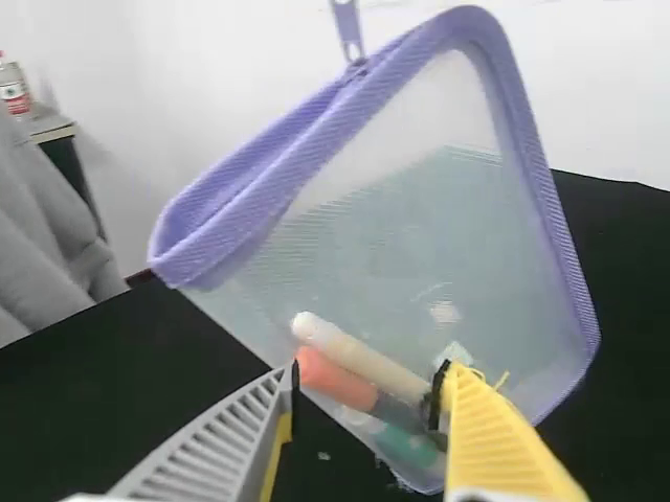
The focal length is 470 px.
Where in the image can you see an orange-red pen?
[329, 380]

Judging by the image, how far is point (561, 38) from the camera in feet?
2.08

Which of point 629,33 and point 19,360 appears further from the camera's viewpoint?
point 629,33

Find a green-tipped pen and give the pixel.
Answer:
(403, 446)

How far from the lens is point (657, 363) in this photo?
342 mm

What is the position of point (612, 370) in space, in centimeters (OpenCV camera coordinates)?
(20.6, 8.9, 34.1)

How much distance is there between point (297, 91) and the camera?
113.8 cm

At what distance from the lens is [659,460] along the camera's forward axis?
280 mm

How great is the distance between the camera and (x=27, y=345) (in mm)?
430

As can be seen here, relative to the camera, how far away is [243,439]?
0.10 meters

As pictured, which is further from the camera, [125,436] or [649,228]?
[649,228]

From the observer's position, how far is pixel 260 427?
0.10 meters

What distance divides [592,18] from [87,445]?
0.71m

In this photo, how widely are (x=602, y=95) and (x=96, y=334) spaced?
670mm

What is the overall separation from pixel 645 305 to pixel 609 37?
0.38 meters

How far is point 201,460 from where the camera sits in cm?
9.2

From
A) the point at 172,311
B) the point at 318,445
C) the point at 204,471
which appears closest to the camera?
the point at 204,471

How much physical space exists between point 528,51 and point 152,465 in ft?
2.42

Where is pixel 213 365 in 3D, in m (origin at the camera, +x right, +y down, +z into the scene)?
(-0.089, 0.096, 0.383)

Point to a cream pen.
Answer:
[357, 357]
